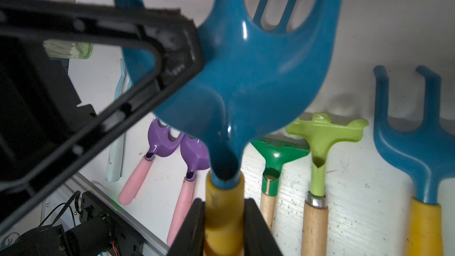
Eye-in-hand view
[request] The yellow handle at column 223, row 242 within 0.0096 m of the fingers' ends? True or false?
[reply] False.
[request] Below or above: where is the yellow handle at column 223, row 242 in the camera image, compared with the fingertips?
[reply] Below.
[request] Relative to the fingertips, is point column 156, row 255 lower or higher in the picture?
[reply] Lower.
